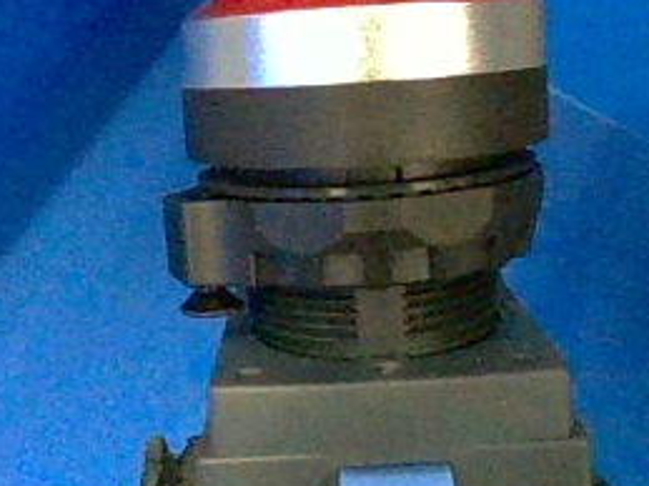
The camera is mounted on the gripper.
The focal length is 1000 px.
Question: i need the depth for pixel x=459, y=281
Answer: Approximately 3.0in.

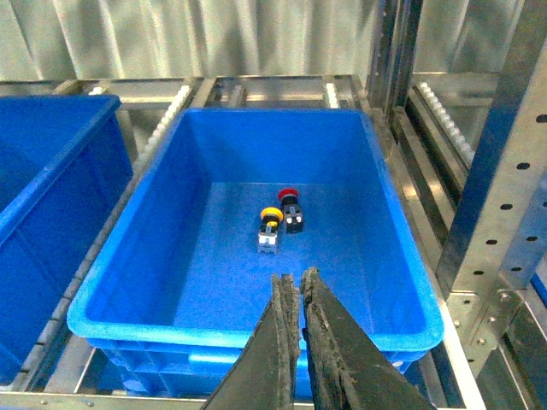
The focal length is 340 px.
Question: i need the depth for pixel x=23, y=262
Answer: Approximately 15.9in.

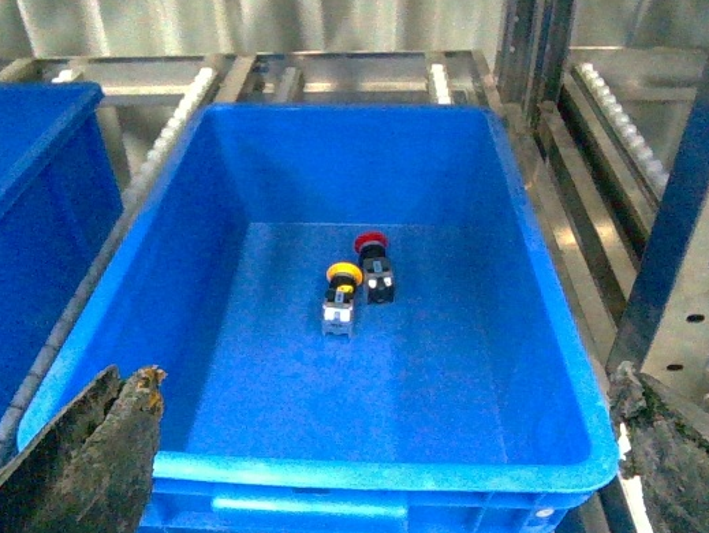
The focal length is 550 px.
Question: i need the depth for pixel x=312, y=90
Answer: Approximately 45.7in.

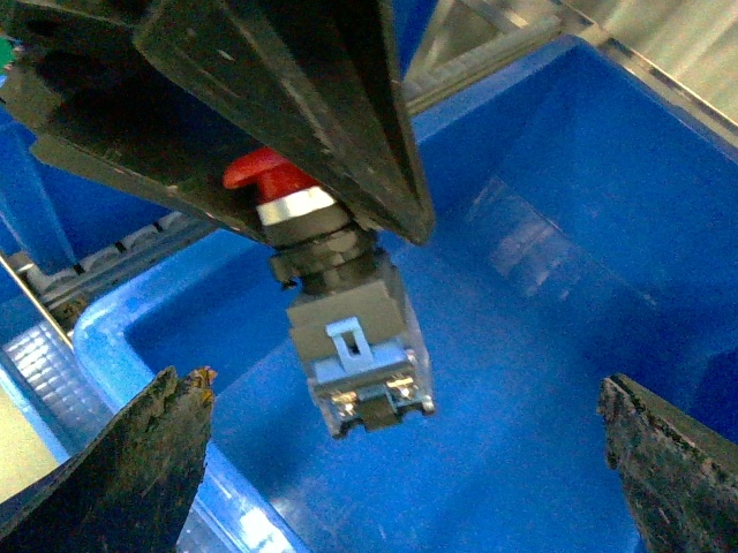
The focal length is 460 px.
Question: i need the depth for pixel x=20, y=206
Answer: Approximately 11.4in.

